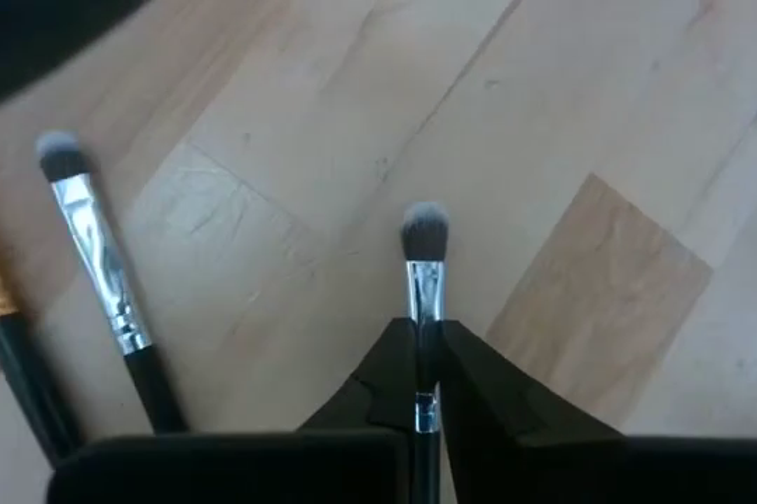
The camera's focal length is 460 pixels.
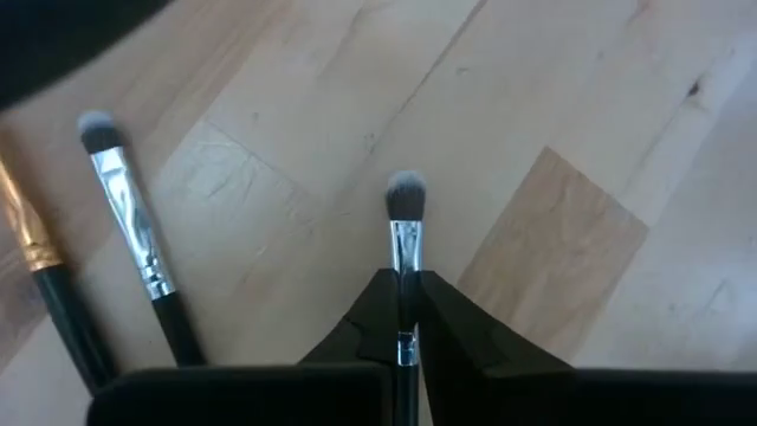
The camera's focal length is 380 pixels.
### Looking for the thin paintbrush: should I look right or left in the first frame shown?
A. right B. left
B

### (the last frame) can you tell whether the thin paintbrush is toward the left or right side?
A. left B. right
A

